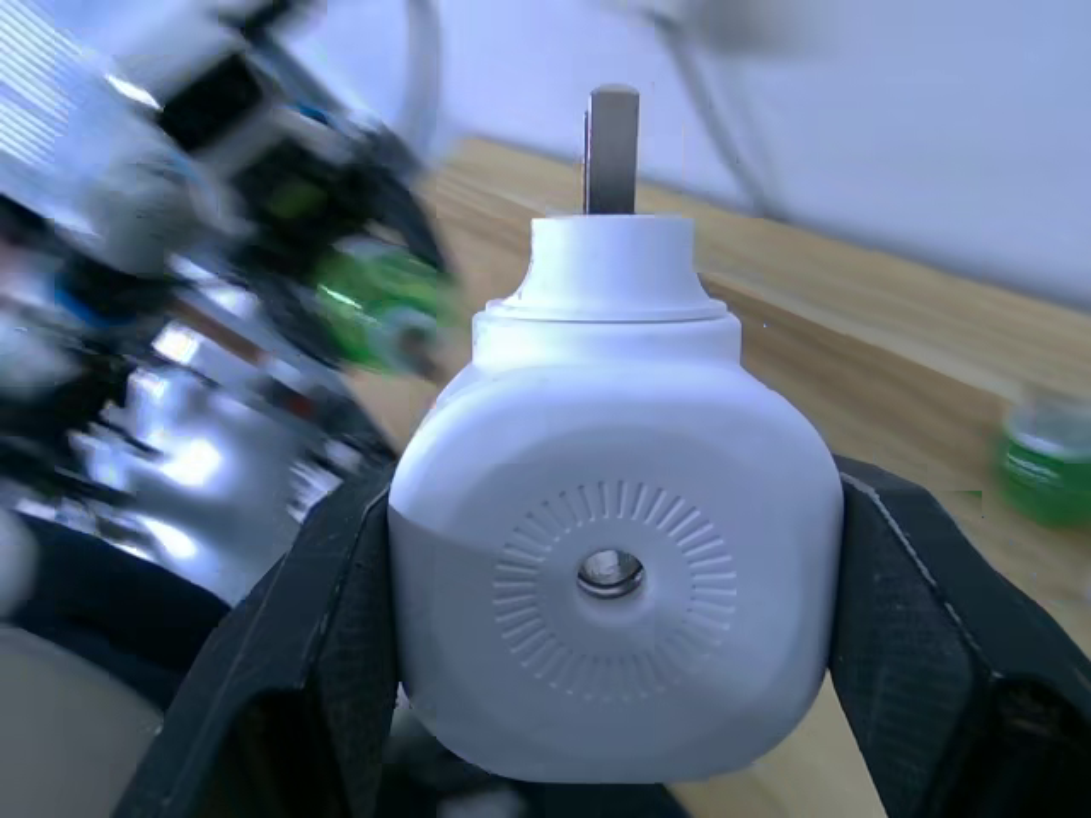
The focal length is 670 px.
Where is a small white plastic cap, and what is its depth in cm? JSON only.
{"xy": [600, 268], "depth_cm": 8.0}
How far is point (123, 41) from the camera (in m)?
0.20
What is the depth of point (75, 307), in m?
0.33
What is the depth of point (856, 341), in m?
0.36
